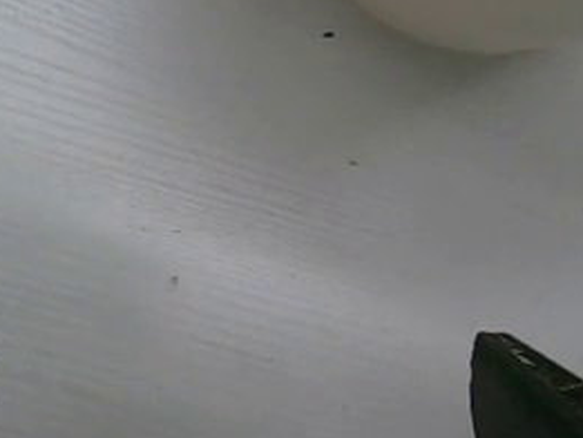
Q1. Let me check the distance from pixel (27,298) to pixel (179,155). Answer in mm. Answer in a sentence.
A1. Pixel (27,298) and pixel (179,155) sit about 67 mm from each other.

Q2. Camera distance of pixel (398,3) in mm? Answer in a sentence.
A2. From where the picture was taken, pixel (398,3) is about 286 mm away.

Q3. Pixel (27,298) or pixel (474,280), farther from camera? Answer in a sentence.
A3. Between pixel (27,298) and pixel (474,280), the more distant from the lens is pixel (474,280).

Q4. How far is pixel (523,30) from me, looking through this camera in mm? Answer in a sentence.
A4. From the lens, pixel (523,30) is about 261 mm away.

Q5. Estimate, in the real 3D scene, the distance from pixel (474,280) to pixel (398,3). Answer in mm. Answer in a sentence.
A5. The real-world distance between pixel (474,280) and pixel (398,3) is approximately 105 mm.

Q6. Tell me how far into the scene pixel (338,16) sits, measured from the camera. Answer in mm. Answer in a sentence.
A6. The picture puts pixel (338,16) at a depth of 306 mm.

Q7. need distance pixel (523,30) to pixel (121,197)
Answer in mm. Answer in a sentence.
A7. The real-world distance between pixel (523,30) and pixel (121,197) is approximately 134 mm.

